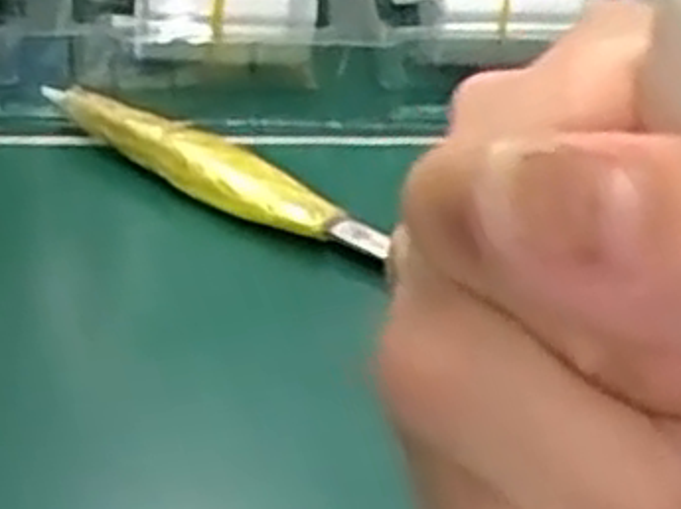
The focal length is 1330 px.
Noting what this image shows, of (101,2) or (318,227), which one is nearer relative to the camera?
(318,227)

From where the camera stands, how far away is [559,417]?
154 millimetres

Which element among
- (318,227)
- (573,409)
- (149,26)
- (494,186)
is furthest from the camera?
(149,26)

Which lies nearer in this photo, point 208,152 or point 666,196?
point 666,196

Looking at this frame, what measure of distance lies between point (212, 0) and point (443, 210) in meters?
0.282

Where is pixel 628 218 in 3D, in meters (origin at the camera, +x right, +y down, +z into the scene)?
(0.029, -0.004, 0.136)

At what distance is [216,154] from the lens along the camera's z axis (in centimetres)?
38.6

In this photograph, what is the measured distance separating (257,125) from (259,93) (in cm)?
2.0

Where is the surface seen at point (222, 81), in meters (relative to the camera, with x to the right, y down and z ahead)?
(-0.039, -0.057, 0.432)

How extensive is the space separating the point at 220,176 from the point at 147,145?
25 mm

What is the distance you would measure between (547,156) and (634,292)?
1.7 centimetres

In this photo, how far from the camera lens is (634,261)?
0.446 ft

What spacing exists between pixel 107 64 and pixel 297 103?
0.208 ft

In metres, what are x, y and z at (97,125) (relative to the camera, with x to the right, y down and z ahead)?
(-0.073, -0.039, 0.395)

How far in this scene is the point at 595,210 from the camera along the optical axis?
135 mm

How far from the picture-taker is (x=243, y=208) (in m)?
0.377

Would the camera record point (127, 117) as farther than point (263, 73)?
No

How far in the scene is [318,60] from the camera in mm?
434

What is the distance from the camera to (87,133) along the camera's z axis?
400 mm

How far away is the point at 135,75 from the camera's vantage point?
42.1cm

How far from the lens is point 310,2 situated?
0.419 meters

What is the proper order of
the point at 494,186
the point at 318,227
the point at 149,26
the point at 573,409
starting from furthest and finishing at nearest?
the point at 149,26, the point at 318,227, the point at 573,409, the point at 494,186

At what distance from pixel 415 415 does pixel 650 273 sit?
3.6 cm
